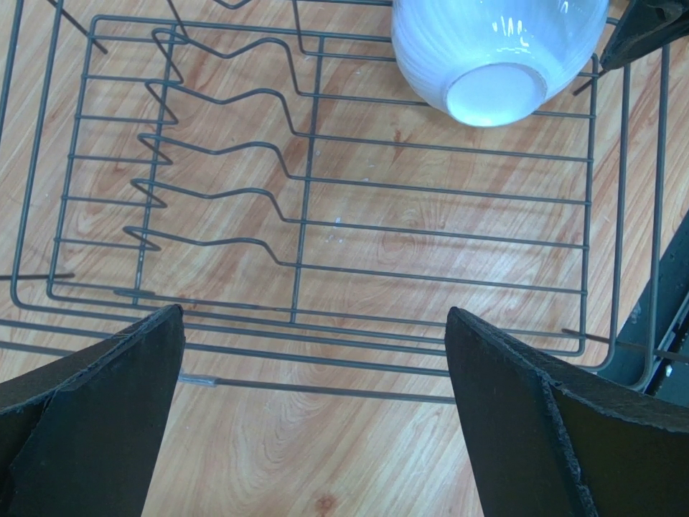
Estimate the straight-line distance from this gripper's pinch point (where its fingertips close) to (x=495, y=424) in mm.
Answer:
62

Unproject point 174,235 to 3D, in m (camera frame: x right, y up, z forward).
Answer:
(-0.127, 0.017, 0.339)

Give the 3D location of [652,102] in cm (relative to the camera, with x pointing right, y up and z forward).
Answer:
(22.7, 11.5, 35.6)

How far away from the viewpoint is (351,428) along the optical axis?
1.079ft

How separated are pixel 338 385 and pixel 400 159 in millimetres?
171

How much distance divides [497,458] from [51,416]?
92 millimetres

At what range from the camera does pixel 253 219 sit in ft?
1.121

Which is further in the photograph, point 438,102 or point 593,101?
point 593,101

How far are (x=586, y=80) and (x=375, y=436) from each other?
30.4 centimetres

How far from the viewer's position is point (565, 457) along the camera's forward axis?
3.13 inches

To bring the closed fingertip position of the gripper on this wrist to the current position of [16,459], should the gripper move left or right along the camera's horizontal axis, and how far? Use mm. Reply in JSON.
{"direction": "left", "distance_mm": 37}

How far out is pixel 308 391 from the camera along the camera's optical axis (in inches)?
13.01

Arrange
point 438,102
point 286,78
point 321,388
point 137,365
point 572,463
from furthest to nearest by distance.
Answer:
point 286,78 → point 321,388 → point 438,102 → point 137,365 → point 572,463

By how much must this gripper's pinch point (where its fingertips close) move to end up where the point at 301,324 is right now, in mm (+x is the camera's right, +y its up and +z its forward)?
(-21, -27, 186)

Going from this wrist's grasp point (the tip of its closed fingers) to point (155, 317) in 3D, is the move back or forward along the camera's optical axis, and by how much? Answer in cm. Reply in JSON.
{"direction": "back", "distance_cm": 2.3}

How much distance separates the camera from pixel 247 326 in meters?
0.334

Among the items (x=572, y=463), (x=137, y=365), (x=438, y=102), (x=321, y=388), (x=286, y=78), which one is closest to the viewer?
(x=572, y=463)

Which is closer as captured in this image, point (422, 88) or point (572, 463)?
point (572, 463)

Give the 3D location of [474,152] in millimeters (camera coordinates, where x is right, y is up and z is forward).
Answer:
(95, 78, 350)

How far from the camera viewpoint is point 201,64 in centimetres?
35.2

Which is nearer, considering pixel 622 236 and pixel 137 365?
pixel 137 365

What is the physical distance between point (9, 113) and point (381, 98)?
28.8cm

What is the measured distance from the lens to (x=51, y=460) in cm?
7.2

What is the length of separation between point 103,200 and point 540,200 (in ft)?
1.059

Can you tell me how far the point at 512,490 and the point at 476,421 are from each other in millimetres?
23

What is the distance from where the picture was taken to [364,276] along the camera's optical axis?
339mm

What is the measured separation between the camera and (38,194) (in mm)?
340
